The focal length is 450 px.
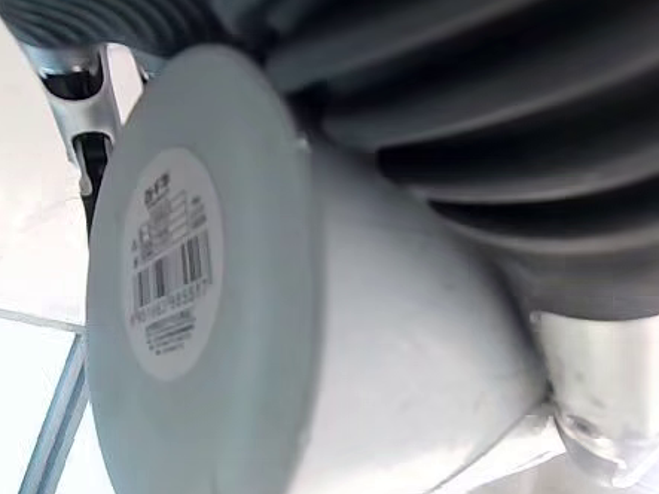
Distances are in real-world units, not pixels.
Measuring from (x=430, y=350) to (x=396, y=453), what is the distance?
0.052 ft

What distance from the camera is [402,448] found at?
0.07 m

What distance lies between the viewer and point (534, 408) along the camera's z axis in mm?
87

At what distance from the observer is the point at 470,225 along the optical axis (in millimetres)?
66

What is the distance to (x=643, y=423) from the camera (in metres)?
0.08

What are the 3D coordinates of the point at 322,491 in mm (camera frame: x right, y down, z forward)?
(-1, 34, 63)

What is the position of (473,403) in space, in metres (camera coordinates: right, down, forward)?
(0.024, 0.026, 0.077)

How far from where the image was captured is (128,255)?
0.09 metres

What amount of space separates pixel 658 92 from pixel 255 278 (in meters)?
0.05

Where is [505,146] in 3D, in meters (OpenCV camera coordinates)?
(0.021, -0.012, 0.056)

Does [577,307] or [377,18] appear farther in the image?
[577,307]

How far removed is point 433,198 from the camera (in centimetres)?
6.6

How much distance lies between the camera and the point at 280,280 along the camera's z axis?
6.2 centimetres

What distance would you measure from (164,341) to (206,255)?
21mm

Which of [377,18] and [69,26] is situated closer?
[377,18]

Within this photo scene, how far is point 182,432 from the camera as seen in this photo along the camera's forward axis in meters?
0.08

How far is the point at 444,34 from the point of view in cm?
4.9

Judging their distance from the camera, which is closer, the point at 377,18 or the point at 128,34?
the point at 377,18

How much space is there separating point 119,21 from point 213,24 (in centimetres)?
1.7

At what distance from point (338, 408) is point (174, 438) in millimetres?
34
